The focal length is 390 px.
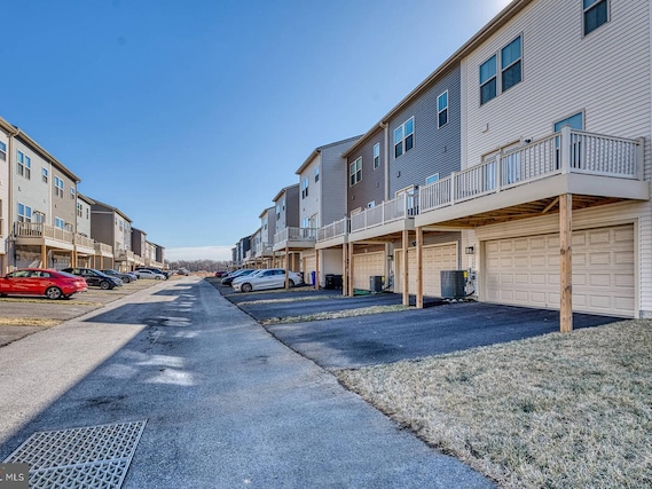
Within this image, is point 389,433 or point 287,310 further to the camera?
point 287,310

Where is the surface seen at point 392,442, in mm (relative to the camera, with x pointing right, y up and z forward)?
(619, -1854, 3671)

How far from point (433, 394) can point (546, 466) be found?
177cm

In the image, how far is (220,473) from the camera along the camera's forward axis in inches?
123

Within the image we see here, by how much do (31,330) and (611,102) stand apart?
15.7m

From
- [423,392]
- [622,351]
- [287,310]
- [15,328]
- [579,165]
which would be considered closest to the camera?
[423,392]

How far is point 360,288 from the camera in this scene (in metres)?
24.5

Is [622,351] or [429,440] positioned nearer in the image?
[429,440]

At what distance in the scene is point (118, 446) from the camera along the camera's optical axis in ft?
11.8

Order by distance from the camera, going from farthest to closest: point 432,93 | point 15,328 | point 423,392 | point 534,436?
1. point 432,93
2. point 15,328
3. point 423,392
4. point 534,436

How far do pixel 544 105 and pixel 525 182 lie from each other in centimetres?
378

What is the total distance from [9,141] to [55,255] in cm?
1122

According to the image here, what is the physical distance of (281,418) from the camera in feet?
14.1

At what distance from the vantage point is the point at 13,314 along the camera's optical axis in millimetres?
12723

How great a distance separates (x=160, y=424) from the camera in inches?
164

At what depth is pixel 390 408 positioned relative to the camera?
176 inches

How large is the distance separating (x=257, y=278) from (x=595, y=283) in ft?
65.4

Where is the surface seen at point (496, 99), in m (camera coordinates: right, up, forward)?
(5.81, 4.96, 13.48)

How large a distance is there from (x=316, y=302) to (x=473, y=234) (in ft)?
22.6

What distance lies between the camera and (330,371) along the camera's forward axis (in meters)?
6.15

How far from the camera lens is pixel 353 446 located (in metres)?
3.61

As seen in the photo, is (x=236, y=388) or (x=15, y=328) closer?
(x=236, y=388)

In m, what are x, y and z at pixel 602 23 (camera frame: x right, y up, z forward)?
(6.93, 5.55, 10.00)
